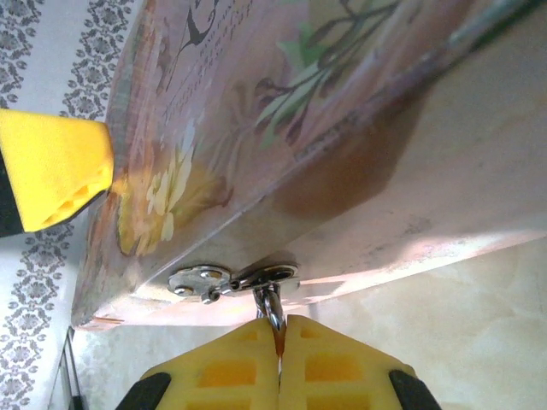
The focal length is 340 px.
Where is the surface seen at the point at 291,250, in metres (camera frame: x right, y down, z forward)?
(0.004, 0.009, 0.073)

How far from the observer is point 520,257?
0.094 m

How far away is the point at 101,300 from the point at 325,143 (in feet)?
0.366

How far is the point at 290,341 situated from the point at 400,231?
3.5cm

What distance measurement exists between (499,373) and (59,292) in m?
0.730

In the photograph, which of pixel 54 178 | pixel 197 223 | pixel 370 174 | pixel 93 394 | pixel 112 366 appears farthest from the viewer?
pixel 93 394

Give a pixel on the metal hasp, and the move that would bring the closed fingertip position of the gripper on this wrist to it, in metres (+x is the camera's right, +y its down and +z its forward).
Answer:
(232, 279), offset (-0.011, -0.017, -0.008)

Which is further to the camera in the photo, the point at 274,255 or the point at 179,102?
the point at 179,102

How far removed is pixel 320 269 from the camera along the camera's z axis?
3.62 inches

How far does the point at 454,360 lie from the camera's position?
102mm

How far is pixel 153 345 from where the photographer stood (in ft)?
0.963

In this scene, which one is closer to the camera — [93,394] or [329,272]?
[329,272]

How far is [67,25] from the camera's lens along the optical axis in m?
0.607

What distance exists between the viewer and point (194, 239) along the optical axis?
0.220 ft

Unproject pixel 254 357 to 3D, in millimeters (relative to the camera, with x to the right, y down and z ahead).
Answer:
(-4, 31, 70)

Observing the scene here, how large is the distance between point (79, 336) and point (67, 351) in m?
0.077

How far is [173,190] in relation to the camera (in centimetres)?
8.3

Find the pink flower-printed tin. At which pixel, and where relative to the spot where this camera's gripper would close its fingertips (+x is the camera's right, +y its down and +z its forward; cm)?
[283, 128], offset (0.1, -4.7, -4.4)

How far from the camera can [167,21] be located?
0.430ft
